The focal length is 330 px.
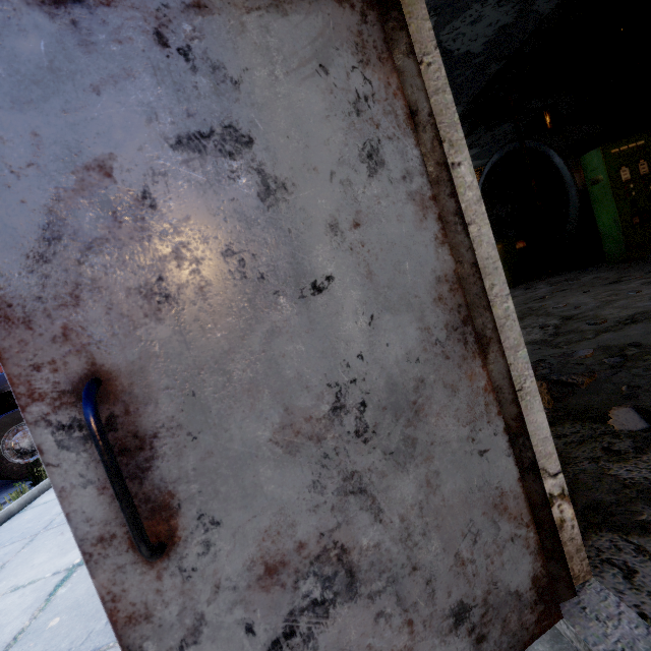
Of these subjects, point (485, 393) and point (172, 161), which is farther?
point (485, 393)

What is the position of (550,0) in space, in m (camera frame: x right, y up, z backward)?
(6.01, 8.67, -8.68)

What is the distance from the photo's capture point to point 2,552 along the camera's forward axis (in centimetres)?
335

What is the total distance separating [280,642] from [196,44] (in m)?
1.53

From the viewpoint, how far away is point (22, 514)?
430 cm

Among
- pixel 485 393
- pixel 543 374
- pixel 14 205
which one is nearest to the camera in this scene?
pixel 14 205

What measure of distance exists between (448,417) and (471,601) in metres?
0.58

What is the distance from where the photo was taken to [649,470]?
159cm

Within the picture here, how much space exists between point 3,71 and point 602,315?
5349 mm

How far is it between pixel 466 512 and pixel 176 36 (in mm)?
1538

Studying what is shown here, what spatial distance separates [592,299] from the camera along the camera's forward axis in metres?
4.94

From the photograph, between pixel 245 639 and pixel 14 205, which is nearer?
pixel 14 205

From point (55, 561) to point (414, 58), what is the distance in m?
4.29

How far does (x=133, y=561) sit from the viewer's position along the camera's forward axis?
29.4 inches

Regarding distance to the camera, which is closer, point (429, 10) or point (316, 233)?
point (316, 233)

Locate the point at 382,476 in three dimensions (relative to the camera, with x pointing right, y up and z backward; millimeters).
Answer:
(165, -433, -934)

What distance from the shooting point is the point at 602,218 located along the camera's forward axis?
276 inches

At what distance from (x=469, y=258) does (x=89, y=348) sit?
1.10 m

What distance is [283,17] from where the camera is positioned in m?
0.88

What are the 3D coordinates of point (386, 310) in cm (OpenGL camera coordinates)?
(18, 4, -95)

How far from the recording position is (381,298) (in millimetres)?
946

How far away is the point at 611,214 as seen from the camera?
6812mm

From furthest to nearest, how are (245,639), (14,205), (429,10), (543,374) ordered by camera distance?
1. (429,10)
2. (543,374)
3. (245,639)
4. (14,205)
